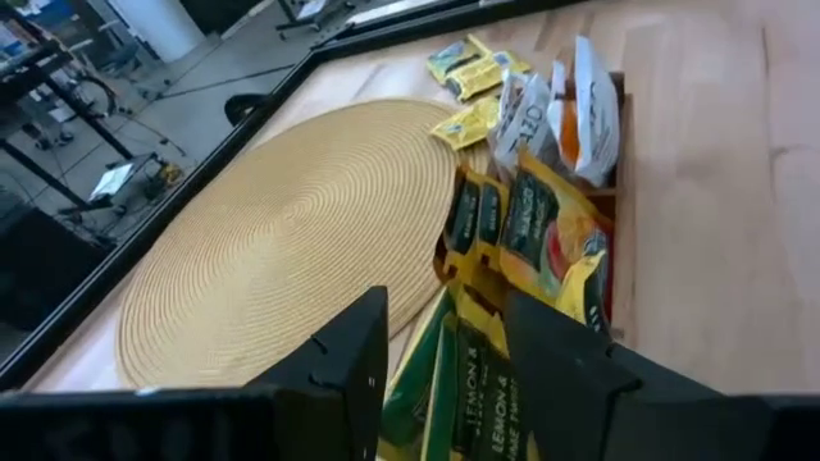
To line the gripper up with the yellow sachet at 475,383, it needs to move 1.1 cm right.
The approach depth from the fingertips to the yellow sachet at 475,383 is about 1.7 cm.
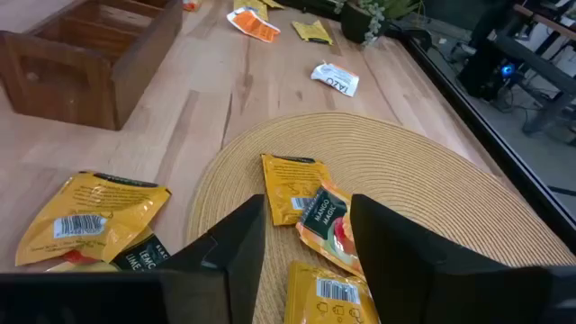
To line the gripper up with the yellow-and-orange sachet at 324,216, it needs to move 1.8 cm right.
The approach depth from the fingertips to the yellow-and-orange sachet at 324,216 is about 9.5 cm.
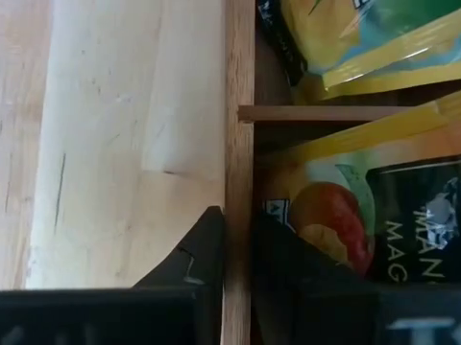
To line the gripper up with the orange sachet at 355,200, it needs to move 2.3 cm right.
